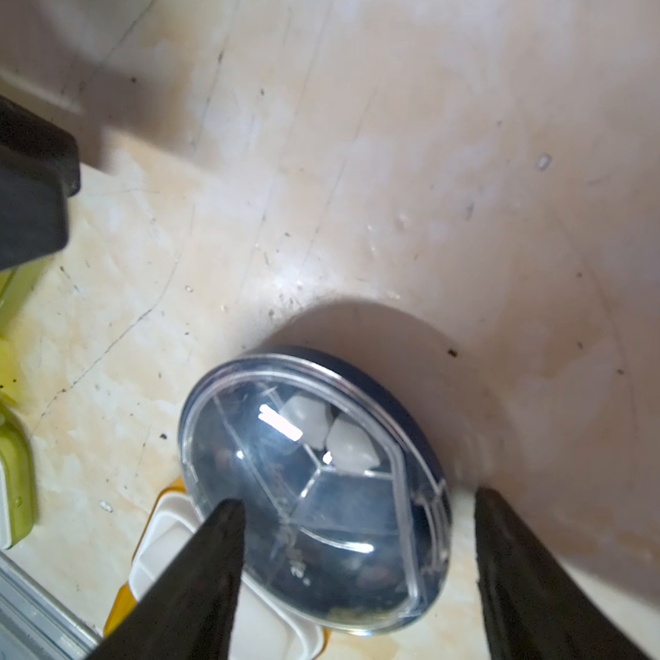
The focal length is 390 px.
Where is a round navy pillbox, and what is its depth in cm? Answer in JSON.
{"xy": [313, 476], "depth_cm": 9.9}
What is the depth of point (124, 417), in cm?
14.6
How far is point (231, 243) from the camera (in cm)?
10.5
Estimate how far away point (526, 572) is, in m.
0.07
